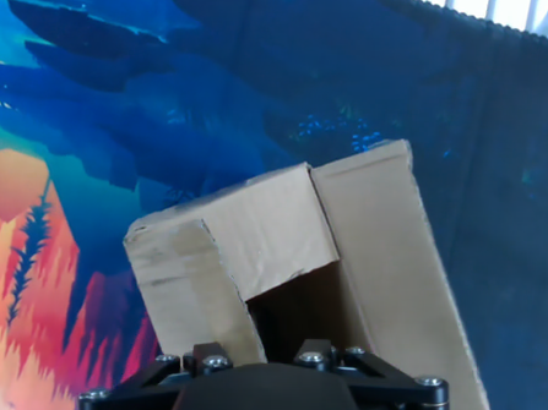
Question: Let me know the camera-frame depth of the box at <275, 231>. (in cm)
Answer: 29.4 cm.

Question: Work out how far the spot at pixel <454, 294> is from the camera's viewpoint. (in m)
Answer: 0.482 m.

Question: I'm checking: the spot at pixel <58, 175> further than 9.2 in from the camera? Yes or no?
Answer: Yes.

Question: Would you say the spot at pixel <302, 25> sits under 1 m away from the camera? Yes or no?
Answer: Yes.

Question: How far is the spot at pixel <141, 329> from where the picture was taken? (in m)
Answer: 0.423 m.

